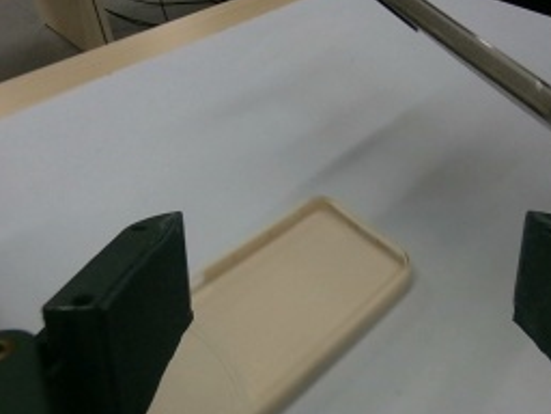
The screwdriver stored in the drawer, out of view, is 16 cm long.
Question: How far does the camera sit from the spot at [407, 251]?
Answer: The camera depth at the spot at [407, 251] is 27.2 centimeters.

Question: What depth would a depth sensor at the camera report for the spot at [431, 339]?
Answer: The spot at [431, 339] sits 23.1 centimeters from the camera.

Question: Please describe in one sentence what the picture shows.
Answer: A shallow beige object with a raised rim and rounded corners lies on a white surface between the dark fingers of a gripper.

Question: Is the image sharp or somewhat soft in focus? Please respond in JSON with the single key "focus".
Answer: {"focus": "somewhat soft"}

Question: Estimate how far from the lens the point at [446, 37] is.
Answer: The distance between the camera and the point at [446, 37] comes out to 20.3 centimeters.

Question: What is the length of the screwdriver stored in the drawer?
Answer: The screwdriver stored in the drawer is 16 cm long.

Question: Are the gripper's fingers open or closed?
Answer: The gripper's fingers are open.

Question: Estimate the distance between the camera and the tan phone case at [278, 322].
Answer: In camera coordinates, the tan phone case at [278, 322] has a depth of 24.2 centimeters.

